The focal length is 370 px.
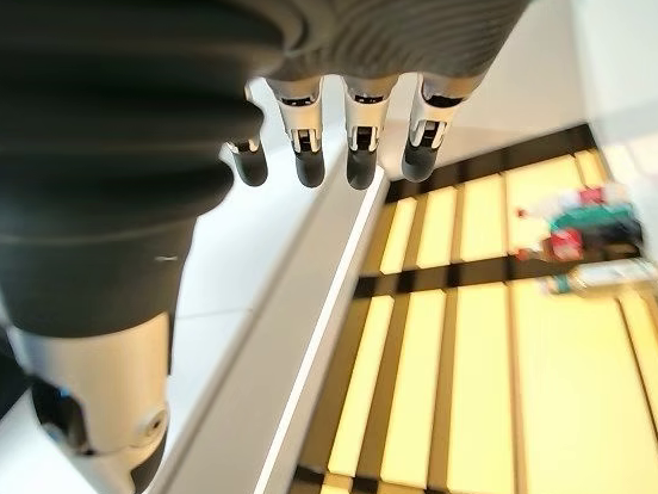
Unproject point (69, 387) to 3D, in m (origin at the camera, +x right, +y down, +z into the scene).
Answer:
(-0.039, 0.021, 0.053)

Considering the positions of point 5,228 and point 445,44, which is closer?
point 5,228

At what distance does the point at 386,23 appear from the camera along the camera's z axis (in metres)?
0.066

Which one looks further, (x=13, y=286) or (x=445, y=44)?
(x=445, y=44)

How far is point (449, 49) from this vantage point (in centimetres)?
7.7

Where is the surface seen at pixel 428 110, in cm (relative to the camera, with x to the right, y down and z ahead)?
(3.4, -4.7, 13.7)

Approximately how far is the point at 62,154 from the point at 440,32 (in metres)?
0.063

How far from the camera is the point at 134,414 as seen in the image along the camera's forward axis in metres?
0.059

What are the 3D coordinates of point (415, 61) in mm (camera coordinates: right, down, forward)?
(17, -37, 79)

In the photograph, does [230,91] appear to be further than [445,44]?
No

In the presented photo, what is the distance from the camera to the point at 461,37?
7.3cm

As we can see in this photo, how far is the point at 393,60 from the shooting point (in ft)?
0.248

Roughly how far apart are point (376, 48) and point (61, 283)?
0.063 metres

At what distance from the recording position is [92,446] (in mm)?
58

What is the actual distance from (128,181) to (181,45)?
1.7 cm

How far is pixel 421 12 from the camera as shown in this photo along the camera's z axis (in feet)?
0.213

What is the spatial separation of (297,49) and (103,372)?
0.191ft

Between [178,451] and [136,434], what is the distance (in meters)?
0.701

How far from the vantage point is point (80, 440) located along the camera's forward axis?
5.7 cm

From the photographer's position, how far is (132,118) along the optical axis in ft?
0.147
